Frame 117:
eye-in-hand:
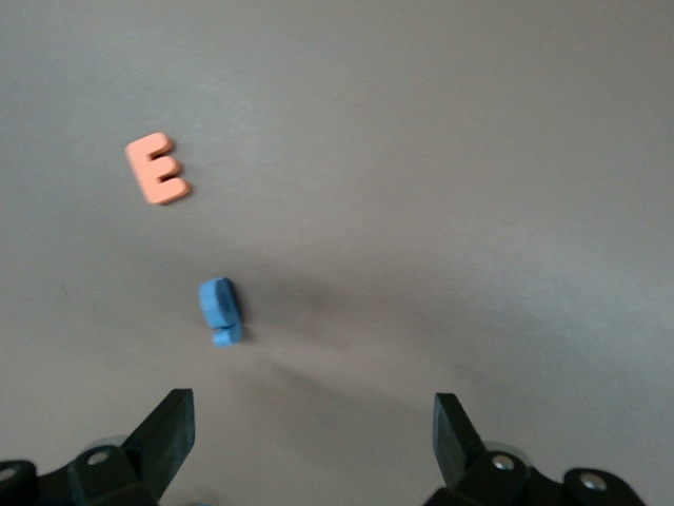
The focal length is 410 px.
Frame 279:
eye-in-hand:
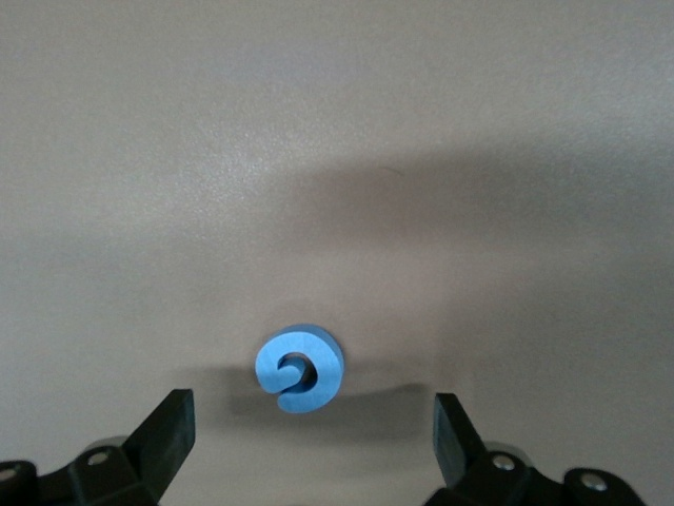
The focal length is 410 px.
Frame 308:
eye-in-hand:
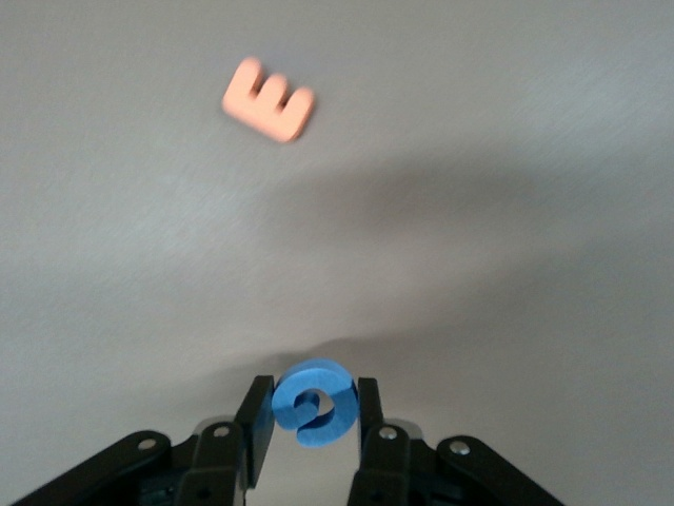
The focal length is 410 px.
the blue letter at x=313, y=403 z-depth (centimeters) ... 16
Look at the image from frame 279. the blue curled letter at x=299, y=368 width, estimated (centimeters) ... 3
